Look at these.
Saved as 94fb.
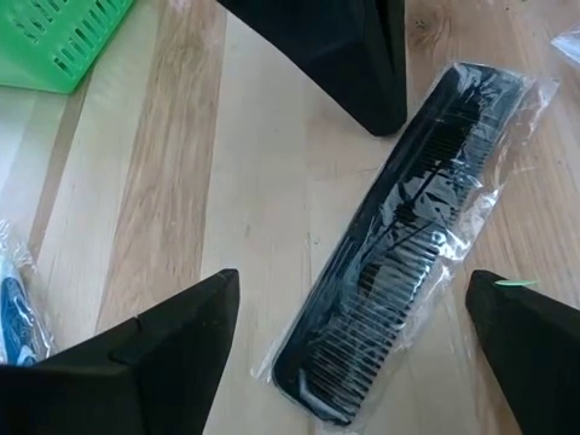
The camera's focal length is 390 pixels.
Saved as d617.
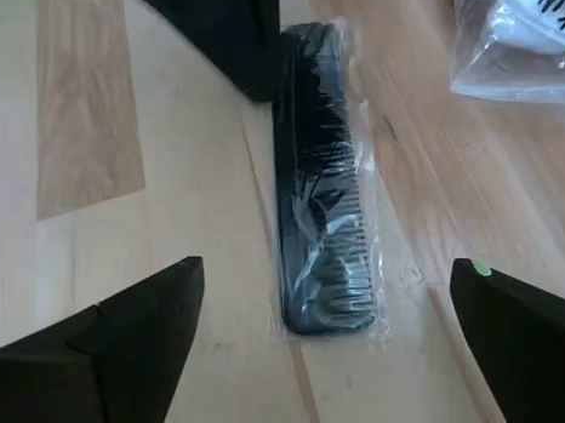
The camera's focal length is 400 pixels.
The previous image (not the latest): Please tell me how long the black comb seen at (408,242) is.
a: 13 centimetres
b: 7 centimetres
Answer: a
